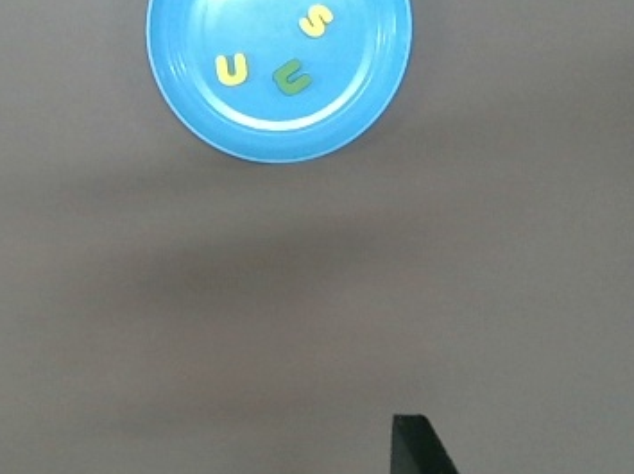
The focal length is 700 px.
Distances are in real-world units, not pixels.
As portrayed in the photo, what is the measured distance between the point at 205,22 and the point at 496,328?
35.5 centimetres

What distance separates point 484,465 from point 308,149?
1.104 feet

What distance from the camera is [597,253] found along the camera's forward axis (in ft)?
2.01

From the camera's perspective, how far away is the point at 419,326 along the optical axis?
2.019 feet

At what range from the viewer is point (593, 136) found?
1.906 feet

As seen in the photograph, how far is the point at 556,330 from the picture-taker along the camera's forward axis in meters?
0.63

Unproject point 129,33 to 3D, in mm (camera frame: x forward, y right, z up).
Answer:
(514, -145, 158)

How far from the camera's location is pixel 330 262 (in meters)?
0.59

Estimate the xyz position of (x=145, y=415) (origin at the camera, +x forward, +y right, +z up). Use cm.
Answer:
(61.6, -15.2, -15.8)

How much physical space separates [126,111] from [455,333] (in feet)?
1.10

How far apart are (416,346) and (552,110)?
0.23 metres

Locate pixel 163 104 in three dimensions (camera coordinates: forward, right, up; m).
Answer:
(0.534, -0.121, 0.105)

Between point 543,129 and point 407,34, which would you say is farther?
point 543,129

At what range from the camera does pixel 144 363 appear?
0.60 meters

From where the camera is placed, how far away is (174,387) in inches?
24.02

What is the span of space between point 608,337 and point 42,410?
49.6 centimetres

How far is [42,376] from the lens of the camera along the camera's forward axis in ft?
1.95

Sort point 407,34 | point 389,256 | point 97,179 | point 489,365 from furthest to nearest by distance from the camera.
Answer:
point 489,365 → point 389,256 → point 97,179 → point 407,34

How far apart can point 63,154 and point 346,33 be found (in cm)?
24.4

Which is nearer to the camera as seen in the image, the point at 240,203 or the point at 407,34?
the point at 407,34

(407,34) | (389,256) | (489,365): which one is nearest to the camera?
(407,34)

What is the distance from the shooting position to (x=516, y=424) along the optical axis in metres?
0.65

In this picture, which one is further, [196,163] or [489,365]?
[489,365]
